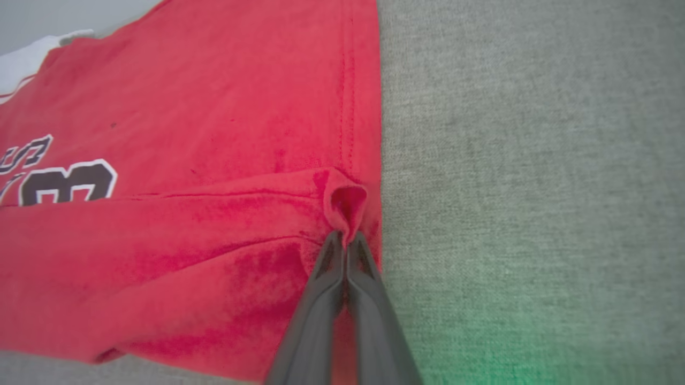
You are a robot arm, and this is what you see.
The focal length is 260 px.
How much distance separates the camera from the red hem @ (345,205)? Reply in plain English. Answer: In camera coordinates, the red hem @ (345,205) has a depth of 9.9 cm.
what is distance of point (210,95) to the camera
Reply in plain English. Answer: Looking through the camera, point (210,95) is about 14.0 cm away.
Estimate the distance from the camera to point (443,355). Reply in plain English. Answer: In camera coordinates, point (443,355) has a depth of 8.2 cm.
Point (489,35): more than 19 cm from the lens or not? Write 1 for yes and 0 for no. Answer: 0
